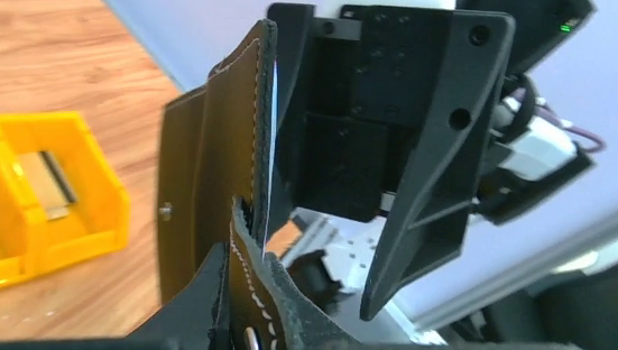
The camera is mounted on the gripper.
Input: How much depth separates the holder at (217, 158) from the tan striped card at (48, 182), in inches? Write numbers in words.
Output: Seventeen inches.
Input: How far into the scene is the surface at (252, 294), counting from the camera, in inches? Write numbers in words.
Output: Four inches.
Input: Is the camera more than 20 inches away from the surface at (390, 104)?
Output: No.
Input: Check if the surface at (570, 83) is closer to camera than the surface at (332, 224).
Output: Yes.
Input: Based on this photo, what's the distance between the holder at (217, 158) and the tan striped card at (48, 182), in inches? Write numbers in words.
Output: Twenty-one inches.
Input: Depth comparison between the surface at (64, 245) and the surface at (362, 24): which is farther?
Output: The surface at (64, 245).
